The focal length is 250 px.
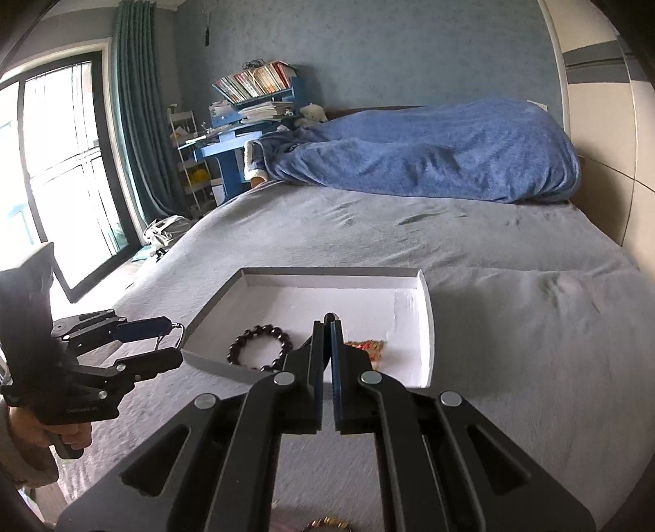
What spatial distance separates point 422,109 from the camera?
0.964 meters

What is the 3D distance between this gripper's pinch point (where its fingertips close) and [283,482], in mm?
154

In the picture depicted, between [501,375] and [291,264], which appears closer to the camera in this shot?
[501,375]

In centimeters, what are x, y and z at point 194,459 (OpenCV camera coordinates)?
(-3.2, 4.6, 4.2)

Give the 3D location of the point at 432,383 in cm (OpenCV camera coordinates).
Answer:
(11.2, 11.9, 22.4)

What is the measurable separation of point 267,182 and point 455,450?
3.504 feet

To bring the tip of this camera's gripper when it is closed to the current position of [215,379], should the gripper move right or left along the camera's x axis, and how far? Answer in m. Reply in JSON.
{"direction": "left", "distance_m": 0.133}

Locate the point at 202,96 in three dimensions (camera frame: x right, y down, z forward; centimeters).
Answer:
(-110.5, -155.2, 168.6)

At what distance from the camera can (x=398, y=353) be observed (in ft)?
0.871

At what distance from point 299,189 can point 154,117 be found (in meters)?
1.678

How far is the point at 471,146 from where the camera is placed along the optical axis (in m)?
0.751

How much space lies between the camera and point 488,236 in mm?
477

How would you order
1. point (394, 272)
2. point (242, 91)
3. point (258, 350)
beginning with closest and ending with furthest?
point (258, 350) < point (394, 272) < point (242, 91)

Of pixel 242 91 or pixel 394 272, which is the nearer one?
pixel 394 272

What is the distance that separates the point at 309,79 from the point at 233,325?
5.914 feet

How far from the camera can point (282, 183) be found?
102.1cm

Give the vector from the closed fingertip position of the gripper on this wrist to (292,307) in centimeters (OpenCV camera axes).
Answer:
(-4.7, 2.1, 23.7)

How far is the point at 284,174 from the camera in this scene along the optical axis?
101.2cm

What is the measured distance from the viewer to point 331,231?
58.5cm

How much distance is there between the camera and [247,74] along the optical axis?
134.1 cm

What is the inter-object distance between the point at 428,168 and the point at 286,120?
0.991m

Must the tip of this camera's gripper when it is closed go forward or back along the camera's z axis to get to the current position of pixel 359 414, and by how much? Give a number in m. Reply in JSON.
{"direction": "back", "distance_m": 0.063}

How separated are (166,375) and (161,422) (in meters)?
0.076

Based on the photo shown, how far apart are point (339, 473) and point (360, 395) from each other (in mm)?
159

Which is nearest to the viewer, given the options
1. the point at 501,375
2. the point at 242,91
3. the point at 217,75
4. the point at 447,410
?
the point at 447,410

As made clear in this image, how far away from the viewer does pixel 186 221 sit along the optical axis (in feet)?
5.210
